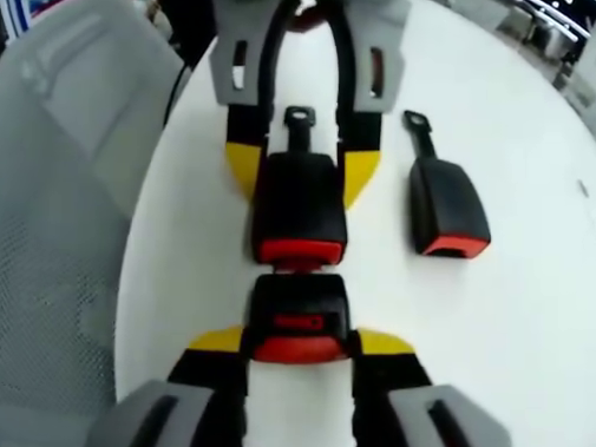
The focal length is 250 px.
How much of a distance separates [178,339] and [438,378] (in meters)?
0.158

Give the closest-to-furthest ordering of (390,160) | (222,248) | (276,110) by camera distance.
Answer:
(222,248) < (390,160) < (276,110)

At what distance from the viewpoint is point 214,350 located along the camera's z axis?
3.24 inches

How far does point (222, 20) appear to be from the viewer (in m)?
0.084

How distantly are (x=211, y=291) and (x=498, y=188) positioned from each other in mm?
262

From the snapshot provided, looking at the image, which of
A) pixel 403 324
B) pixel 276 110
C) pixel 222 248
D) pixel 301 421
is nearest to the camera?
pixel 301 421

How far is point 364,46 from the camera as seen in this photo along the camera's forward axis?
92 millimetres

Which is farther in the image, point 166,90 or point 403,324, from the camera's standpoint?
point 166,90

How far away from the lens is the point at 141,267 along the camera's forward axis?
0.474 feet

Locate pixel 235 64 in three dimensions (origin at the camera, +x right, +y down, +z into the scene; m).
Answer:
(-0.031, -0.079, 0.103)

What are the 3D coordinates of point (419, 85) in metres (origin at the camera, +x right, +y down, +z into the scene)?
(0.160, -0.179, 0.261)

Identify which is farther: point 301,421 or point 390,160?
point 390,160

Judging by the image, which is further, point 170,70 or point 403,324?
point 170,70

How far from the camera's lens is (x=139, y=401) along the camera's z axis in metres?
0.046

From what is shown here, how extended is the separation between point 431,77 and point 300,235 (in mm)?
330

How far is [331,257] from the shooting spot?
0.430 ft

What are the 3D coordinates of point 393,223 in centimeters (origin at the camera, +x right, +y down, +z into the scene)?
(6.6, 0.0, 16.3)

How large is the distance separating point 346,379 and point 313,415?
1.10 inches

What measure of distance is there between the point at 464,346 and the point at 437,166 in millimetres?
125

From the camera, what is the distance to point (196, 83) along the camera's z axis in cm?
25.4

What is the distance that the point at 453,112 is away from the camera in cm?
23.6

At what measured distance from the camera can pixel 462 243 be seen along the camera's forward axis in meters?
0.130

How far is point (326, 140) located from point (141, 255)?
16.9 cm
